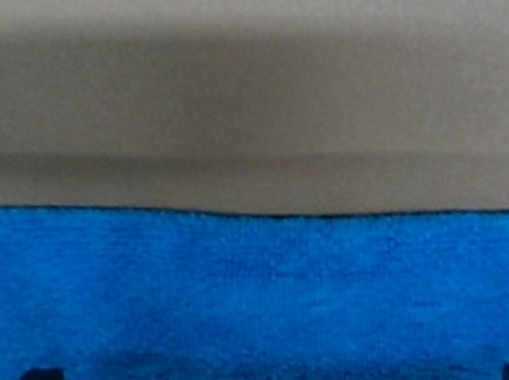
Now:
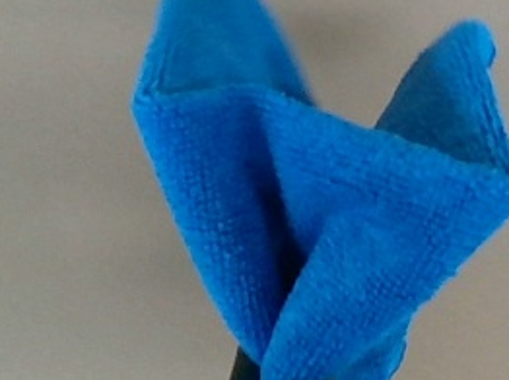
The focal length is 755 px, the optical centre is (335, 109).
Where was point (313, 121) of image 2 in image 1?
moved
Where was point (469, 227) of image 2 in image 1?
moved
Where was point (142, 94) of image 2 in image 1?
moved
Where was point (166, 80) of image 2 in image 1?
moved
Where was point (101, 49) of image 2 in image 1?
out of view
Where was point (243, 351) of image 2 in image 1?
on the gripper
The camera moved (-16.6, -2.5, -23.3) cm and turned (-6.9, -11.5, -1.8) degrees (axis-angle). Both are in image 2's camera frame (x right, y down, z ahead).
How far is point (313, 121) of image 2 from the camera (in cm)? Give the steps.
Match in image 1: it moved, so can't triangulate
Estimated depth ≈ 14.1 cm
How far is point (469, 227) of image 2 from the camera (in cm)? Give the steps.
Match in image 1: it moved, so can't triangulate
Estimated depth ≈ 13.5 cm
